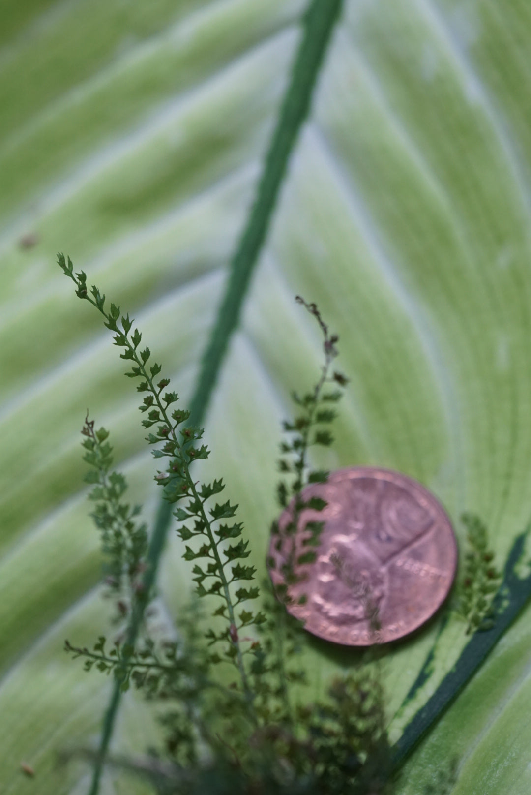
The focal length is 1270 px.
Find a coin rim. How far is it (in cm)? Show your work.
Position in the image: (416, 487)
Opposite edges: (376, 467), (394, 641)
Size in the image = sqrt((394 - 376)^2 + (641 - 467)^2) = 175 px
True size: about 1.8 cm
Depth = focal length * true size / size in the image = 1270 * 1.8 / 175 = 13.1 cm
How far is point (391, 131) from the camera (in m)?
0.136
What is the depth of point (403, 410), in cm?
13.2
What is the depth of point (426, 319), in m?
0.134
